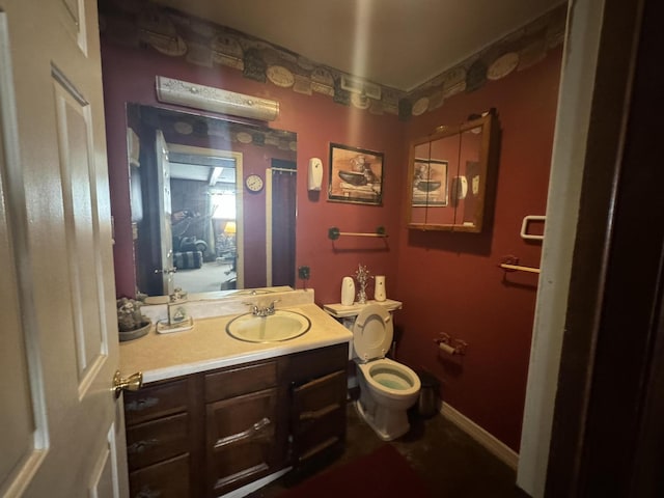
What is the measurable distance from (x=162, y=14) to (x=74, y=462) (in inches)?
75.4

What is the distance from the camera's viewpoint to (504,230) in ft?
5.04

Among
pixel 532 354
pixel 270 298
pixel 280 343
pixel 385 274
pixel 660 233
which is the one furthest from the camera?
pixel 385 274

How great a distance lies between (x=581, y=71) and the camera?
38 centimetres

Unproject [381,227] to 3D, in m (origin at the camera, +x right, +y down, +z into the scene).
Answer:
(0.42, -0.18, 2.18)

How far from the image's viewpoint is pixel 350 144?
1.98 m

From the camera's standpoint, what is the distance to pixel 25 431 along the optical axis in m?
0.33

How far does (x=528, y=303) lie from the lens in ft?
4.69

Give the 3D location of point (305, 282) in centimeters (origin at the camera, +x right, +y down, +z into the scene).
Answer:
(-20, 25, 192)

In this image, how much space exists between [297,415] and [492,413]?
126 cm

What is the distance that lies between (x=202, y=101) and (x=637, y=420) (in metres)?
1.92

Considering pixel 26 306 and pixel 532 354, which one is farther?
pixel 532 354

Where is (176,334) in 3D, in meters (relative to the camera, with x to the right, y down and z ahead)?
(-0.82, 0.45, 1.36)

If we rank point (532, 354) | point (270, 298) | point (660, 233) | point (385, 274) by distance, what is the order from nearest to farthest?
point (660, 233) → point (532, 354) → point (270, 298) → point (385, 274)

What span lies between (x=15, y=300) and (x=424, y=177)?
6.69 feet

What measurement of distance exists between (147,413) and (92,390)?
0.65 metres

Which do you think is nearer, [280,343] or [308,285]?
[280,343]

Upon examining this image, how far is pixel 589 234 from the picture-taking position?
352 millimetres

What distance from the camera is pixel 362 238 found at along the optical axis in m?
2.12

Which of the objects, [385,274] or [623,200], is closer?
[623,200]

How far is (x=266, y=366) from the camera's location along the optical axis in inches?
49.3

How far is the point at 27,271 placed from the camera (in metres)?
0.36

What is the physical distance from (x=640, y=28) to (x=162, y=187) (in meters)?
1.76
